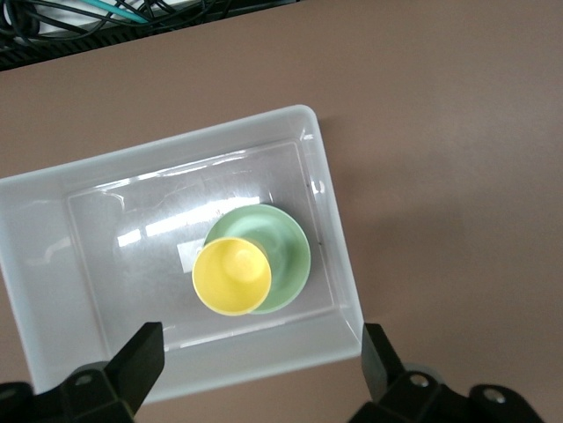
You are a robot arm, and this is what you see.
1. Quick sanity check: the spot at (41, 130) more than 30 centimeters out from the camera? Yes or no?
yes
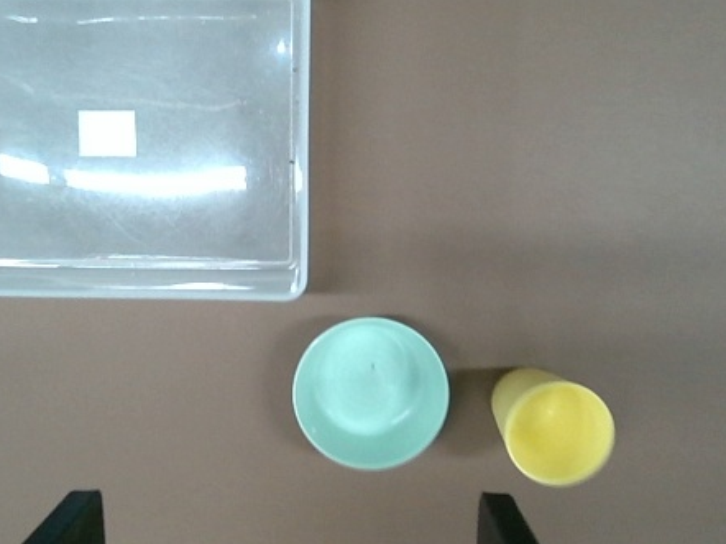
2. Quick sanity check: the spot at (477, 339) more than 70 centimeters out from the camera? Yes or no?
no
